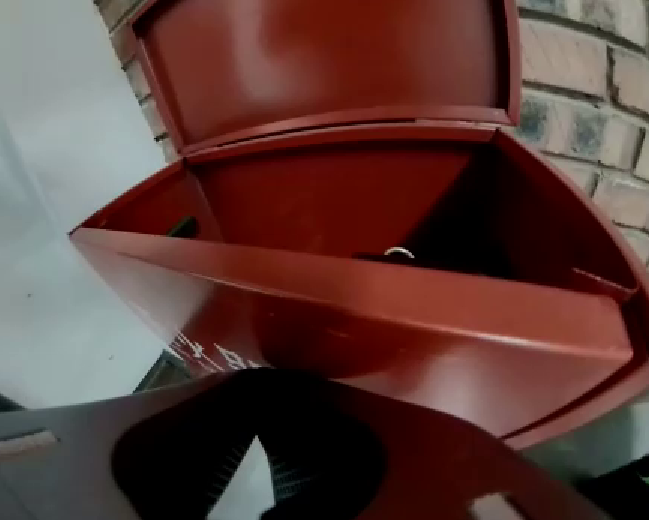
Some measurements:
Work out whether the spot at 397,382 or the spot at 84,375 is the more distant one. Probably the spot at 84,375.
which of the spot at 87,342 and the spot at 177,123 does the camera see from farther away That would be the spot at 87,342.
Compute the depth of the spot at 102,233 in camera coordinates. Approximately 4.0 inches.
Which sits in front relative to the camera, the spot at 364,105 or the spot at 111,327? The spot at 364,105, I think.
